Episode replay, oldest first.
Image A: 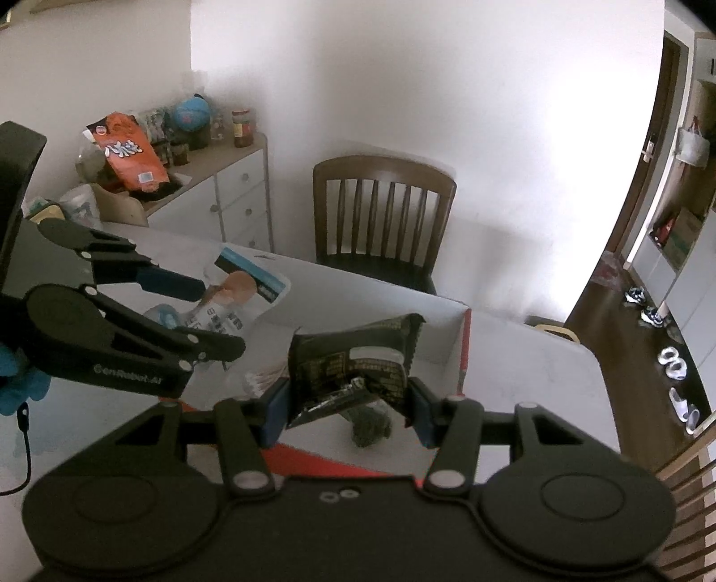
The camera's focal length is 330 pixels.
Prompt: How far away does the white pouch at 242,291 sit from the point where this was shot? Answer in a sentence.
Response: The range from the camera to the white pouch at 242,291 is 9.2 inches.

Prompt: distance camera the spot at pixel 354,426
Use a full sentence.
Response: The camera's distance to the spot at pixel 354,426 comes out to 12.7 inches.

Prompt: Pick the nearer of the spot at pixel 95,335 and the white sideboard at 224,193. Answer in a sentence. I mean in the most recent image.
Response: Checking the spot at pixel 95,335 against the white sideboard at 224,193, the one with less depth is the spot at pixel 95,335.

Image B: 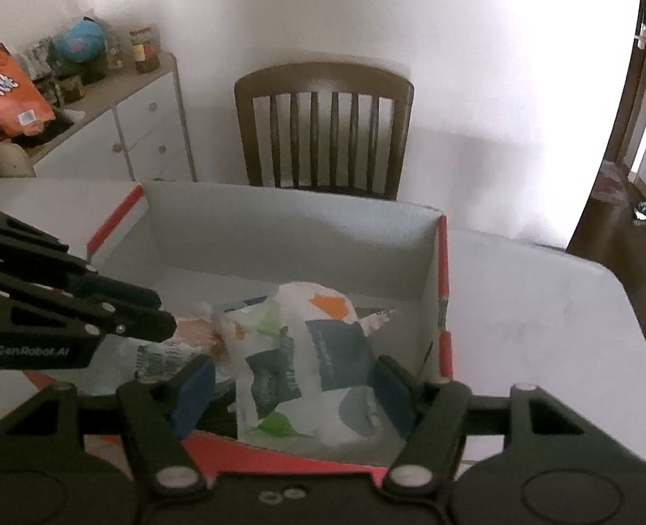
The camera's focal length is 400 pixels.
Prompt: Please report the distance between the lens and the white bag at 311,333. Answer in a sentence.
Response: The estimated depth of the white bag at 311,333 from the camera is 9.1 inches.

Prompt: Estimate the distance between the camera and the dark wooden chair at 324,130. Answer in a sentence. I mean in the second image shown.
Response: As far as I can tell, the dark wooden chair at 324,130 is 41.3 inches from the camera.

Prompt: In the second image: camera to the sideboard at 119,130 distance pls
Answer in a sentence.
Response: The camera is separated from the sideboard at 119,130 by 33.1 inches.

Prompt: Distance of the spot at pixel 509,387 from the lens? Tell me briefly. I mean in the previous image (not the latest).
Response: The depth of the spot at pixel 509,387 is 15.9 inches.

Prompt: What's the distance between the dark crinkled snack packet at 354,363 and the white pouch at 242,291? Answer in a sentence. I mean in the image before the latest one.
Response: The 3D distance between the dark crinkled snack packet at 354,363 and the white pouch at 242,291 comes to 5.2 inches.

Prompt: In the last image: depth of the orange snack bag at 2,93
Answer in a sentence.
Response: The orange snack bag at 2,93 sits 20.2 inches from the camera.

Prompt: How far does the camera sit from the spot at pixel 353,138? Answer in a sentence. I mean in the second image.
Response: The distance from the camera to the spot at pixel 353,138 is 41.0 inches.

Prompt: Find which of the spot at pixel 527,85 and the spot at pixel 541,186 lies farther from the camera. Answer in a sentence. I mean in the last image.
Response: Given the spot at pixel 527,85 and the spot at pixel 541,186, the farther one from the lens is the spot at pixel 541,186.

